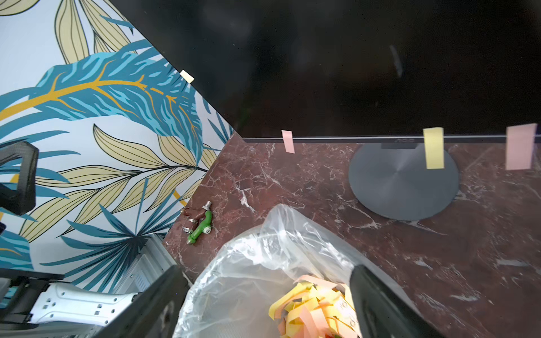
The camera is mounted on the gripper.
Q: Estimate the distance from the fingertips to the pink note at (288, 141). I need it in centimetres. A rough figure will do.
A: 31
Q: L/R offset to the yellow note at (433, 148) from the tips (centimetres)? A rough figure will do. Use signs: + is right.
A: +24
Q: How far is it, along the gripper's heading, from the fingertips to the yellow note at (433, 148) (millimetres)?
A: 190
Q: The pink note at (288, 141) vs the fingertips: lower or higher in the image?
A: higher
